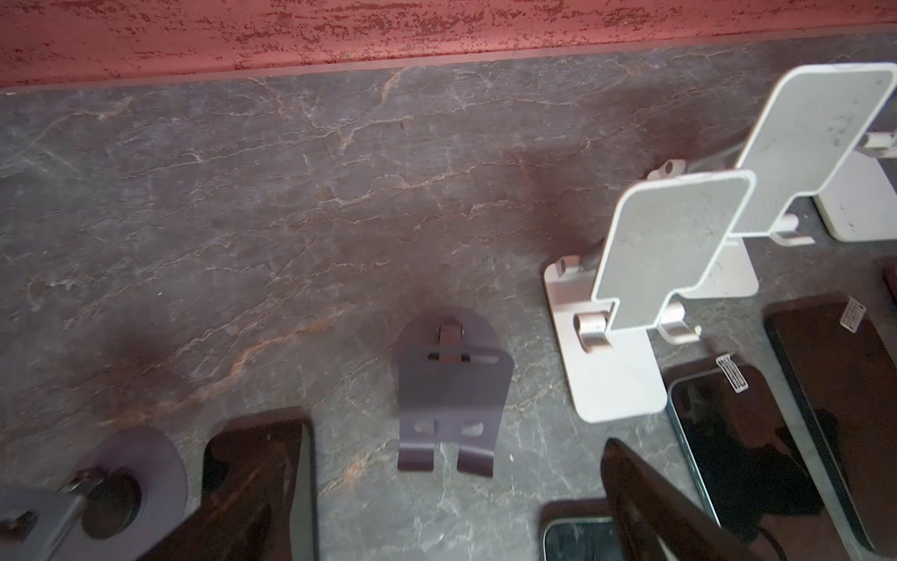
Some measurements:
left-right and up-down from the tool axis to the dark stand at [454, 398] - Right: 0.7 cm, down: 4.5 cm.
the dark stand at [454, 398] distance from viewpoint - 17.3 cm.
